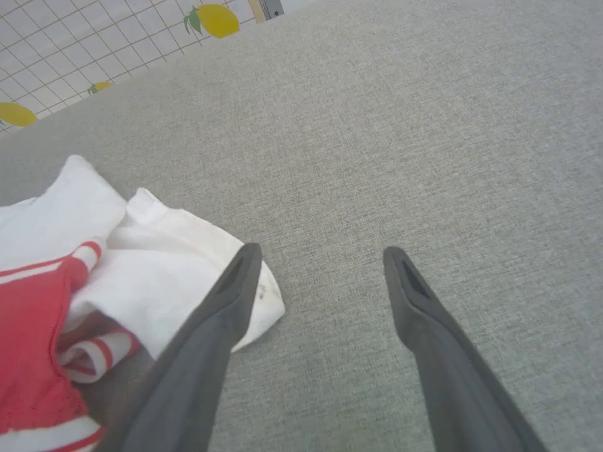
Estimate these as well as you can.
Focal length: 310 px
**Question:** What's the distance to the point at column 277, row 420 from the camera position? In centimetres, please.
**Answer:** 12.0 centimetres

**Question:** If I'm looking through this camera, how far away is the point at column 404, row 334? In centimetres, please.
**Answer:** 8.6 centimetres

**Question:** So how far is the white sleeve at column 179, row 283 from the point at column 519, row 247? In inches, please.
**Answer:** 5.8 inches

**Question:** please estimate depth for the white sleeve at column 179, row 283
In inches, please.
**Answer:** 5.5 inches

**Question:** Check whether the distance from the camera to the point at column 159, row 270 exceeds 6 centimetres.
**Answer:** yes

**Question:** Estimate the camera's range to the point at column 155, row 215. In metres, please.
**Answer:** 0.183 metres

